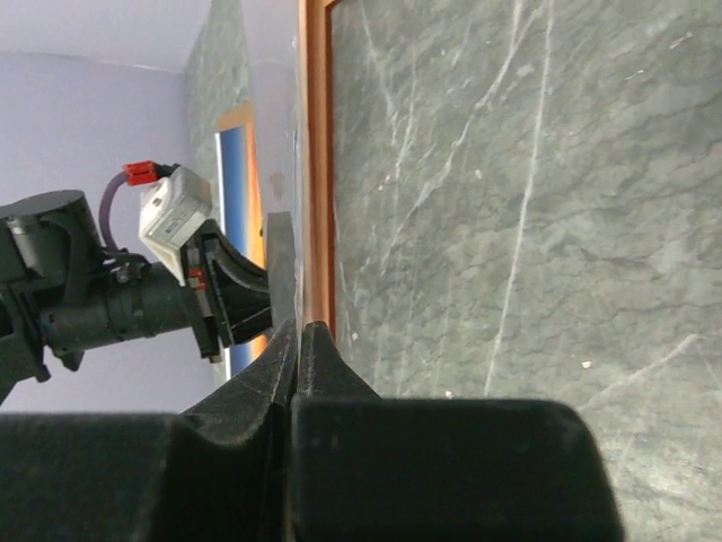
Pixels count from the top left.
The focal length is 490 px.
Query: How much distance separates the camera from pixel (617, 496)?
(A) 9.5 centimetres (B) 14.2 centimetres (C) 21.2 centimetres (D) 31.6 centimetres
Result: C
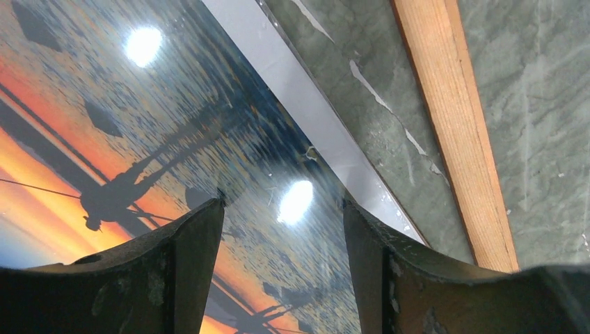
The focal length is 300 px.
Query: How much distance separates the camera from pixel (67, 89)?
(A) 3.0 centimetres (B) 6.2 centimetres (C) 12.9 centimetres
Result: C
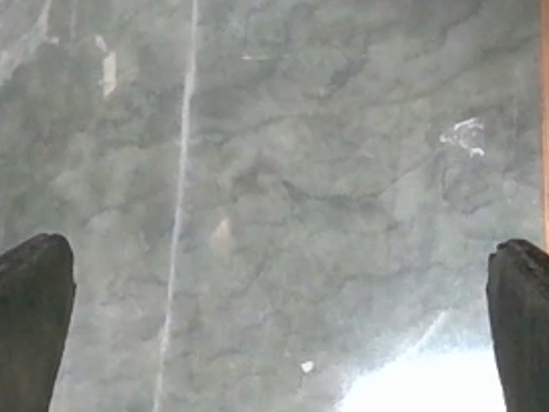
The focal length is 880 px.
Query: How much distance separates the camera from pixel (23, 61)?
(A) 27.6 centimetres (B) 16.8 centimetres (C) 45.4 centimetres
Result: A
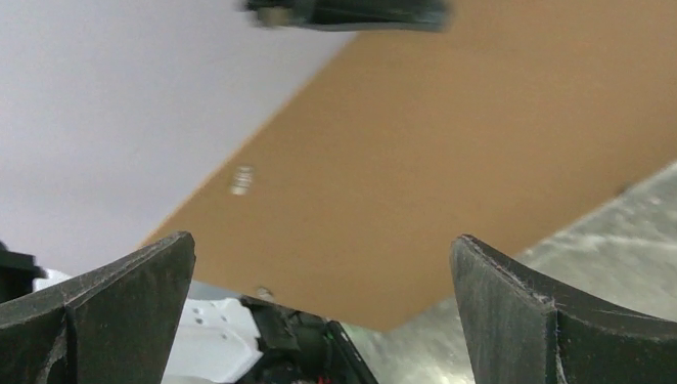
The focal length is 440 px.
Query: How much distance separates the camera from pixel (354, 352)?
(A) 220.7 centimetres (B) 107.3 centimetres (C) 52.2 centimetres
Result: C
